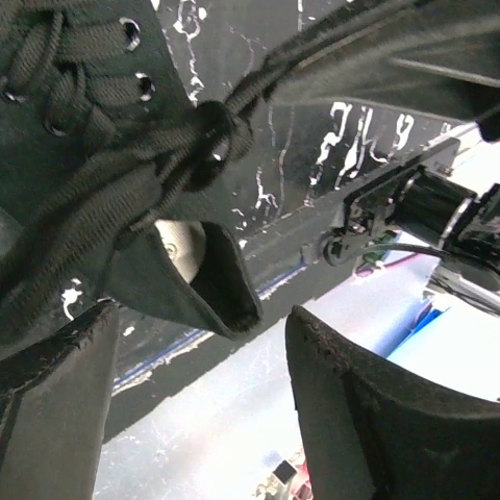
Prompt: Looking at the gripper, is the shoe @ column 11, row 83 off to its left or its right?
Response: To grasp the shoe @ column 11, row 83, the jaws have to slide left.

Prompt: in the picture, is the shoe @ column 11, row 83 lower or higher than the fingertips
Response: The shoe @ column 11, row 83 is higher in the picture.

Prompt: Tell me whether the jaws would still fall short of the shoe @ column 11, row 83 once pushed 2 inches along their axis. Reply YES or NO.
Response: NO

